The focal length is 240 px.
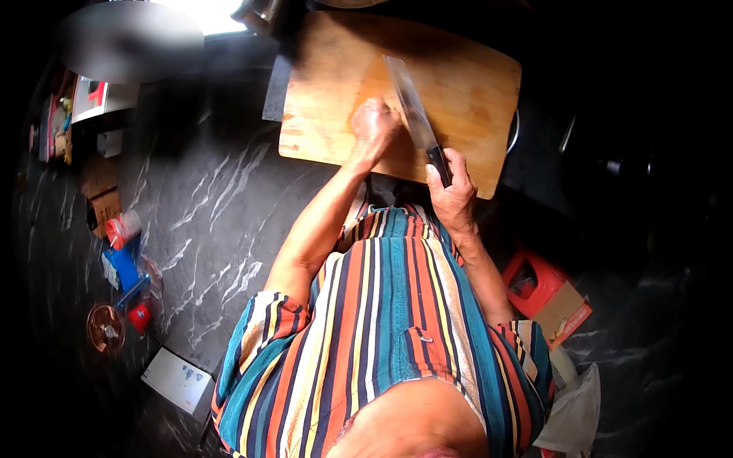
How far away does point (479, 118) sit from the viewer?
1.221 ft

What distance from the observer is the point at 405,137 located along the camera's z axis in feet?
1.329

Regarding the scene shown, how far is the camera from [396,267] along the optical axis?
29.6 centimetres

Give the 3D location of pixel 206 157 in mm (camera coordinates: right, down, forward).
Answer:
(-1035, -469, 1222)

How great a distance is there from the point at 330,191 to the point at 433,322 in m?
0.212

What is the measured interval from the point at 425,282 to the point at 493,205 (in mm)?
1236

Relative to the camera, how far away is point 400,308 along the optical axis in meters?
0.236

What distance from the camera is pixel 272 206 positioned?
1324mm

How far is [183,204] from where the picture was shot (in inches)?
54.42

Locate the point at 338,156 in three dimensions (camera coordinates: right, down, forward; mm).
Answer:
(-50, -136, 422)

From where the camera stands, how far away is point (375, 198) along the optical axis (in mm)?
1272

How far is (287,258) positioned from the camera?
0.980 feet

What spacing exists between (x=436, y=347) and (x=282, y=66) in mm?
525

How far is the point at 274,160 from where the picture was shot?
119.2 cm

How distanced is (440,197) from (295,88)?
0.328m

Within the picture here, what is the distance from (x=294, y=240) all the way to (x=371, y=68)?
1.061 feet

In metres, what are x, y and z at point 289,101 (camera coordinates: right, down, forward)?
(-0.145, -0.243, 0.381)

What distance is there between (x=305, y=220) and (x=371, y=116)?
177 mm
